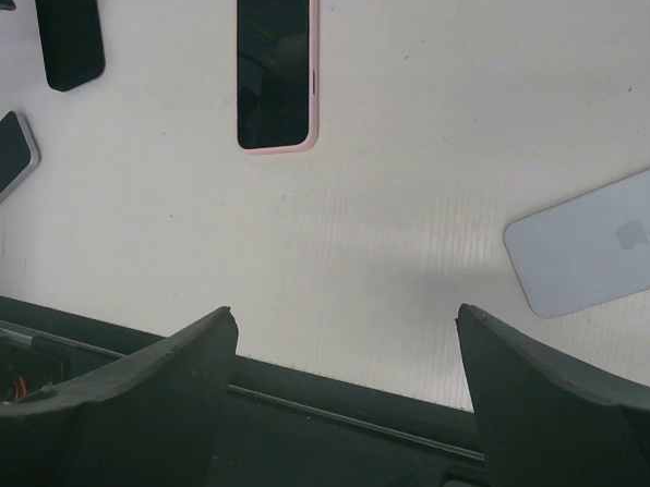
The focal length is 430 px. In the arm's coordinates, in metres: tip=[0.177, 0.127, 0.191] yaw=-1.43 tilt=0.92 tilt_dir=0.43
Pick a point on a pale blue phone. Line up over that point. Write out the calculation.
Pale blue phone: at (605, 247)
Going straight down, the gripper lands at: (434, 283)
Offset right in the image ≈ 0.113 m
Offset up in the image ≈ 0.025 m
Image right, in the arm's axes = (cos(yaw), sin(yaw)) = (cos(-1.43), sin(-1.43)) = (0.140, -0.990)
Image up, in the arm's axes = (-sin(yaw), cos(yaw)) = (0.990, 0.140)
Move = offset right · image right + offset up · image up = 0.113 · (0.140, -0.990) + 0.025 · (0.990, 0.140) = (0.041, -0.108) m
Target = tip + move = (0.177, 0.127) + (0.041, -0.108) = (0.218, 0.019) m
Length of the move = √(0.041² + (-0.108)²) = 0.116 m
Lined up before the move (within 0.02 m)? 0.116 ≥ 0.02, so no
